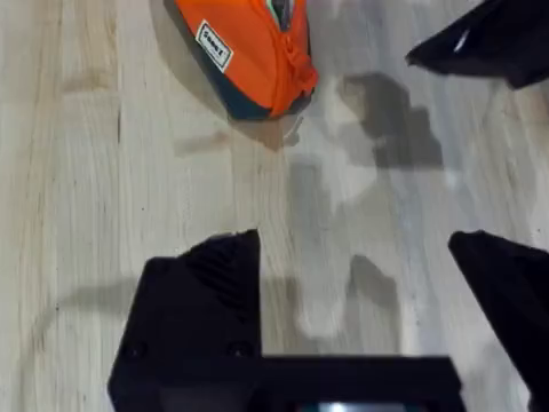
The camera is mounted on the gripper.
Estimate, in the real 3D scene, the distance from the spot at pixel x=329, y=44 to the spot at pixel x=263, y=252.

8.1 in.

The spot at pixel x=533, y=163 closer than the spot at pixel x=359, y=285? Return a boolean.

False

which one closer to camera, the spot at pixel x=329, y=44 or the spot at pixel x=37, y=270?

The spot at pixel x=37, y=270.

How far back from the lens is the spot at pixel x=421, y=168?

14.6 in.

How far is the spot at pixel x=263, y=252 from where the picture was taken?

13.1 in.

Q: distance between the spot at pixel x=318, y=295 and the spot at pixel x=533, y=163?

9.4 in.

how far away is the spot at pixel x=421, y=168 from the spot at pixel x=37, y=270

12.8 in.

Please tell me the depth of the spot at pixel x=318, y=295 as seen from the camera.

13.0 in.

